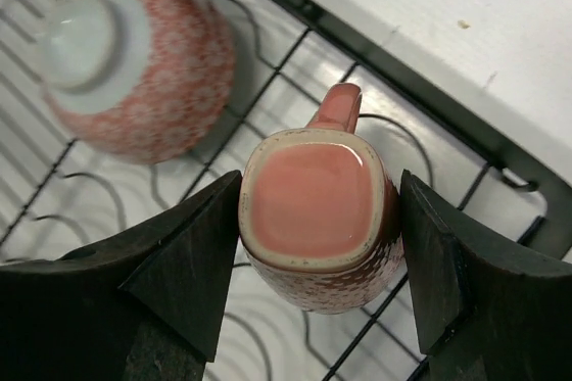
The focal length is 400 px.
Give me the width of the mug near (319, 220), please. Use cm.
roughly 4.7 cm
